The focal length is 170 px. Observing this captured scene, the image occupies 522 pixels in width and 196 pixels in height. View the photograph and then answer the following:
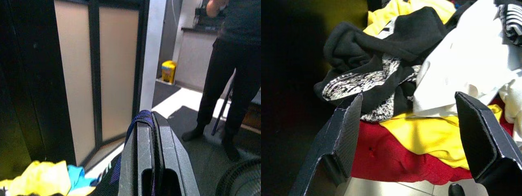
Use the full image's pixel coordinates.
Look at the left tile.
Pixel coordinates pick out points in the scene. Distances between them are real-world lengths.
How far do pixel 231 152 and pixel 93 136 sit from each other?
0.924 m

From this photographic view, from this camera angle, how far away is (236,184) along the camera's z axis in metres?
0.452

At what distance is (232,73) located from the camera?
0.984m

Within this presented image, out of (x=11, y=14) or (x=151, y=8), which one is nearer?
(x=11, y=14)

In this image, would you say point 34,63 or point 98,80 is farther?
point 98,80

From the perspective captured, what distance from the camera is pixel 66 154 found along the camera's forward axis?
1.704 ft

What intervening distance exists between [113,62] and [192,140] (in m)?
0.820

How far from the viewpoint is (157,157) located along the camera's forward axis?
0.074 meters

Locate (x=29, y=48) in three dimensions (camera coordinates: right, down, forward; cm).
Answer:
(-21.7, -10.2, 34.8)

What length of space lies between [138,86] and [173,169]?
101.6 cm

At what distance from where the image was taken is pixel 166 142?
0.078 meters

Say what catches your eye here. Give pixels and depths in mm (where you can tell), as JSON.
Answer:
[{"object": "pale panelled door", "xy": [98, 73], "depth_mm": 859}, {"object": "yellow container", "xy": [168, 71]}]

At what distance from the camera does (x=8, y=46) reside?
1.041 feet

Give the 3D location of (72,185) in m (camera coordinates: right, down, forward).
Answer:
(-0.119, 0.186, 0.336)

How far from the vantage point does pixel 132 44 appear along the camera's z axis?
3.138 feet

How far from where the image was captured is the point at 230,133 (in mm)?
1121

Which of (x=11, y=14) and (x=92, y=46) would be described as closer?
(x=11, y=14)

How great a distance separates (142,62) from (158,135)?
3.215ft
